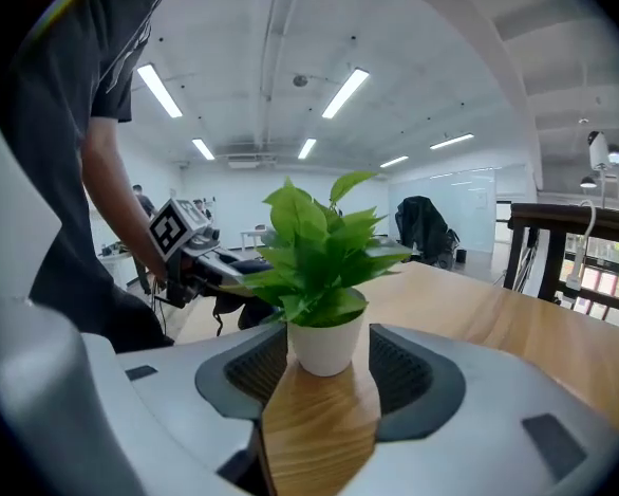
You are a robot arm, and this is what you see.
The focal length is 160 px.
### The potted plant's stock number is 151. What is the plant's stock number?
It's 151.

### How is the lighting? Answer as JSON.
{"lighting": "bright", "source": "ceiling strip lights"}

### what's the real distance the white pot at (x=325, y=346) to the point at (x=177, y=214)
In centimeters, please. Round it.
Estimated: 27 centimetres.

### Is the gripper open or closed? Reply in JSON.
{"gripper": "open"}

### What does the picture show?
A gripper's jaws are on either side of a leafy green plant in a white pot on a wooden table, with a person holding another device in a bright, white-walled room.

